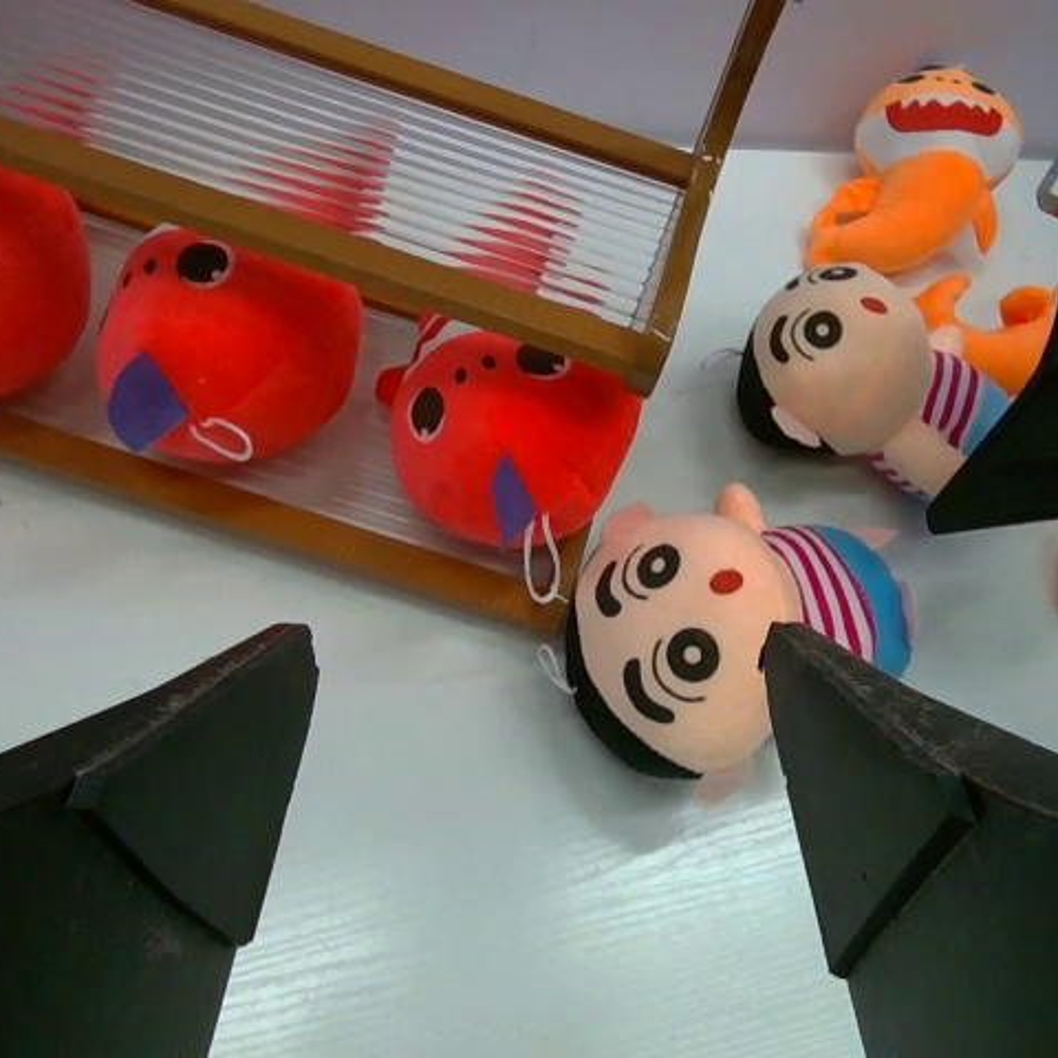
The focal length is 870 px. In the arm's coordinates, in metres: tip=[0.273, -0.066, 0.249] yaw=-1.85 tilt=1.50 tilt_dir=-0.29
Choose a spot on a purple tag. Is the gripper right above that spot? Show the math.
Purple tag: at (514, 508)
Where the gripper would land: (440, 924)
Offset right in the picture ~ 0.010 m
Offset up in the picture ~ 0.136 m
Picture right, in the arm's axes = (cos(yaw), sin(yaw)) = (cos(-1.85), sin(-1.85)) = (-0.276, -0.961)
Picture up, in the arm's axes = (-sin(yaw), cos(yaw)) = (0.961, -0.276)
Move = offset right * picture right + offset up * picture up = 0.010 * (-0.276, -0.961) + 0.136 * (0.961, -0.276) = (0.128, -0.047) m
New position = tip + move = (0.273, -0.066) + (0.128, -0.047) = (0.401, -0.113) m
Length of the move = sqrt(0.128**2 + (-0.047)**2) = 0.136 m
Lined up (within 0.02 m)? 0.136 >= 0.02, so no
